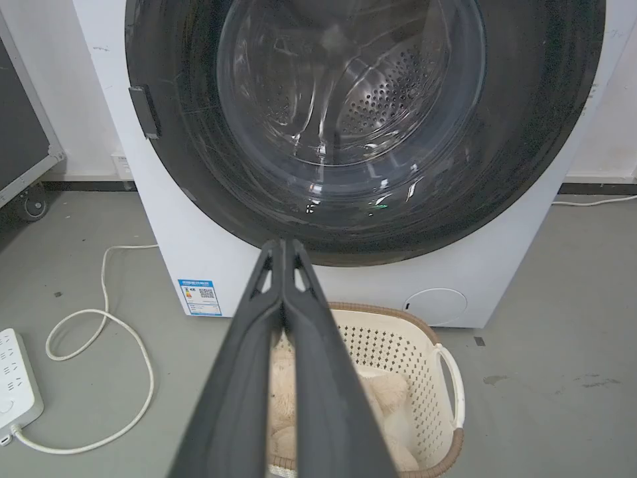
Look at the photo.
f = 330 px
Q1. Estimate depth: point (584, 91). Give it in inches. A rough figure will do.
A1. Somewhere near 13 in.

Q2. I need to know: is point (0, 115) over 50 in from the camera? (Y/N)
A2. N

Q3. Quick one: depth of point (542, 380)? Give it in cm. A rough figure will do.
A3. It's 61 cm away.

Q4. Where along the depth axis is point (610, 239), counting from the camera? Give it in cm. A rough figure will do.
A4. It's about 90 cm away.

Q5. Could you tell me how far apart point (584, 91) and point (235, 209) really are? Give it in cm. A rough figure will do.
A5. 41 cm or so.

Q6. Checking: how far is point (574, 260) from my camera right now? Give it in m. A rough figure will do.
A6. Somewhere near 0.85 m.

